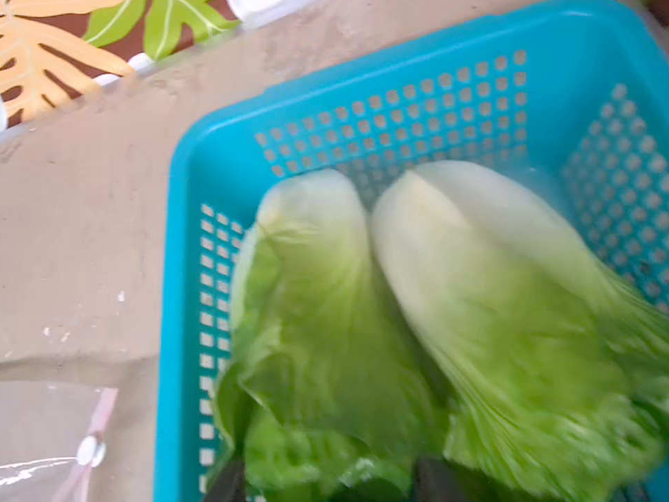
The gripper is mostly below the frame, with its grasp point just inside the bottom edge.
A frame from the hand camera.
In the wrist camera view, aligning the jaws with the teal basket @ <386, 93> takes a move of 3.2 cm to the right and 2.7 cm up.
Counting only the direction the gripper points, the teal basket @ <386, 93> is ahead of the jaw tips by 21.8 cm.
